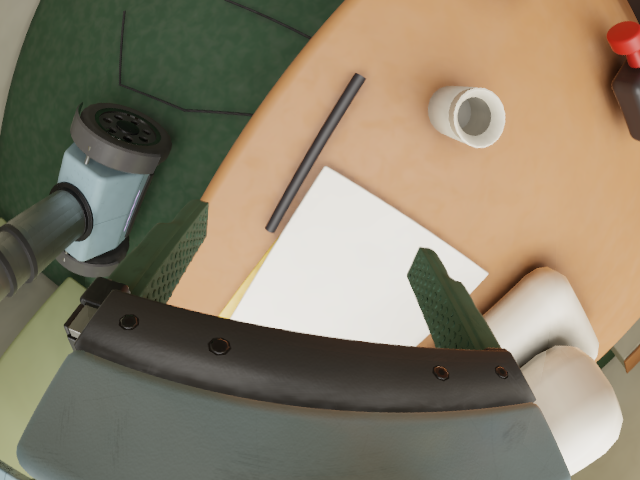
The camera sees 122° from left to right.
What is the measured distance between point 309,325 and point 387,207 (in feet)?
0.608

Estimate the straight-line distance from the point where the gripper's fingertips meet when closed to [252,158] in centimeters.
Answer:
16.7

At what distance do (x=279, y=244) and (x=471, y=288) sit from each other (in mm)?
258

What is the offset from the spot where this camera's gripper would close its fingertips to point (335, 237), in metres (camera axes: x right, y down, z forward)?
(0.020, -0.003, 0.167)

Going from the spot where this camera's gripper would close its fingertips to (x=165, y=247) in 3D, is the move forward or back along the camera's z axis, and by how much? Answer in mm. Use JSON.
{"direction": "back", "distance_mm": 52}

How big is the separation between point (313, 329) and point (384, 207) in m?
0.189

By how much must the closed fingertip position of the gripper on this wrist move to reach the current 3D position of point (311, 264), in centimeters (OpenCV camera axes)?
(-0.6, 2.7, 18.3)

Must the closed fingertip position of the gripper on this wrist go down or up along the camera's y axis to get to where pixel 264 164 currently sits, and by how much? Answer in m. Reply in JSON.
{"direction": "up", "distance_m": 0.075}

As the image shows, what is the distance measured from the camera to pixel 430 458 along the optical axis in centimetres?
4.2

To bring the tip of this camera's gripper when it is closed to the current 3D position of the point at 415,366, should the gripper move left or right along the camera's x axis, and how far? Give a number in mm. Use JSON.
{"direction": "right", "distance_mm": 25}

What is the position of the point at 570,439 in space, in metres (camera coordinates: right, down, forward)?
(0.270, 0.215, 0.191)

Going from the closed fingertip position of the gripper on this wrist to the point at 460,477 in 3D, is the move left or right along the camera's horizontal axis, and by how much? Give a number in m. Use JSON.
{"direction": "right", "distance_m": 0.028}

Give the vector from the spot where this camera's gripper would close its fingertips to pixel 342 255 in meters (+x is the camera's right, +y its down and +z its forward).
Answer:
(0.028, 0.017, 0.178)

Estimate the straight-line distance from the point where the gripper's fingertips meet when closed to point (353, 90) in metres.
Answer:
0.166

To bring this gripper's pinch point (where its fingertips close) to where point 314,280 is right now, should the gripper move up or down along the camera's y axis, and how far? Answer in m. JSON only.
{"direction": "down", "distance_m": 0.046}

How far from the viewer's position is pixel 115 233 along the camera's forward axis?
87.0cm

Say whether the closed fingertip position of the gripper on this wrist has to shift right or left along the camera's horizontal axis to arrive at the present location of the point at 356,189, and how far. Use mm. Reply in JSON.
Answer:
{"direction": "right", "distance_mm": 39}

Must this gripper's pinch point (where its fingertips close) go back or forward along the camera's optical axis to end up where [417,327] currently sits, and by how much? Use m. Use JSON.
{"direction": "forward", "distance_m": 0.242}

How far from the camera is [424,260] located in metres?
0.146

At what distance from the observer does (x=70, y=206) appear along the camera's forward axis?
0.623 meters
